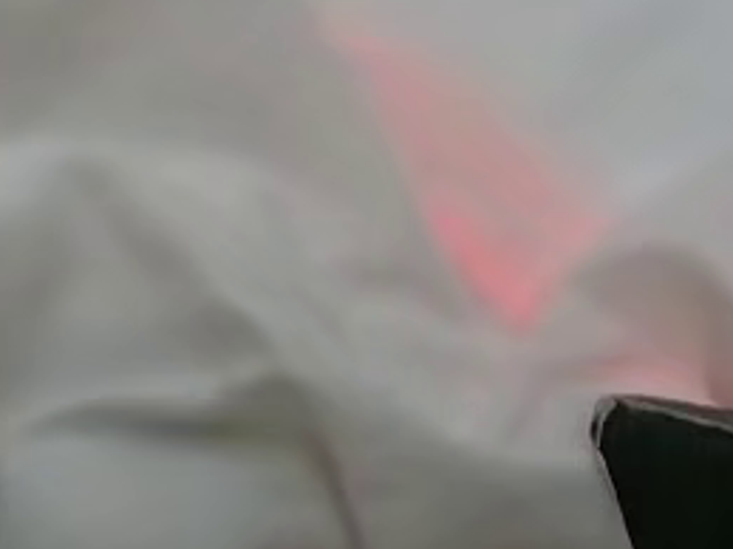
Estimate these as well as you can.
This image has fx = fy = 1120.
The shorts seen at 219,244 sits 4.3 in from the camera.
The segment joining the spot at 24,205 and the shorts seen at 219,244 has a length of 0.8 in.
In this image, the depth of the spot at 24,205 is roughly 4.2 in.
Measured in 3D, the distance from the spot at 94,476 to the spot at 69,420 is 0.2 in.
The estimated depth of the spot at 69,420 from the camera is 3.8 in.
Along the camera's viewing axis, the spot at 400,425 is 3.9 in out.
The spot at 445,346 has a depth from the camera of 4.1 in.
The distance from the camera to the spot at 94,394 is 3.9 in.
